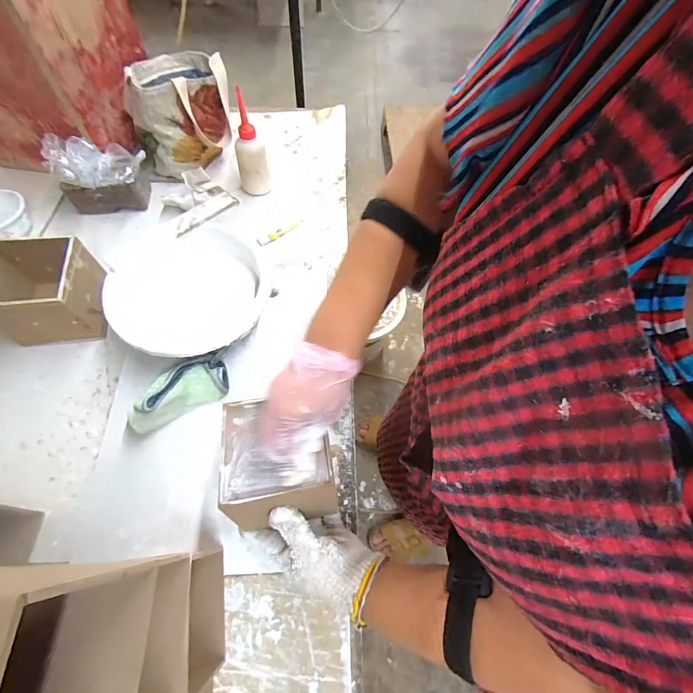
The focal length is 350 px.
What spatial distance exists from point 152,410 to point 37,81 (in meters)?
0.55

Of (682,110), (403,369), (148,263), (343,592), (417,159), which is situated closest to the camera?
(682,110)

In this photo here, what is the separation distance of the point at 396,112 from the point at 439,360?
6.267ft

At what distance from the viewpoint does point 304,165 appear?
2.512ft

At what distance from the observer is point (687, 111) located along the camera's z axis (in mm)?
117

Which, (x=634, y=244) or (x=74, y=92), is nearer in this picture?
(x=634, y=244)

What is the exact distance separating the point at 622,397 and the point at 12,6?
802 millimetres

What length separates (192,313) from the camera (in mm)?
489

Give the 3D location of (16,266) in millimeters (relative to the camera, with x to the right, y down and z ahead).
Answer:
(-476, -116, 525)

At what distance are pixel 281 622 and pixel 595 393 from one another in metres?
0.42

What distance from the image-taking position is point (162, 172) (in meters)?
0.71

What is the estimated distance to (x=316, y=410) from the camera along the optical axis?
31.0cm

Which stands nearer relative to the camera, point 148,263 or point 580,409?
point 580,409

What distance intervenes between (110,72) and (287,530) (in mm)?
822

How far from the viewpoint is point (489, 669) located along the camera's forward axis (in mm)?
245

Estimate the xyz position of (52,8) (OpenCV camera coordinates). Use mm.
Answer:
(-426, -493, 534)

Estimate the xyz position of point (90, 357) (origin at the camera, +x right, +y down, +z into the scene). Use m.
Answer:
(-0.386, 0.017, 0.543)

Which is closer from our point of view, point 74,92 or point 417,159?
point 417,159

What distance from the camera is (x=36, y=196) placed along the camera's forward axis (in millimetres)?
696

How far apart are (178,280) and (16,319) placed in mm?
205

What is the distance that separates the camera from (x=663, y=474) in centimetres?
11.7

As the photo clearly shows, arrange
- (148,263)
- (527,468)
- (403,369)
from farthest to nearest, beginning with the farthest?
(403,369), (148,263), (527,468)

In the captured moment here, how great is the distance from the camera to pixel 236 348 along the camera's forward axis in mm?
528
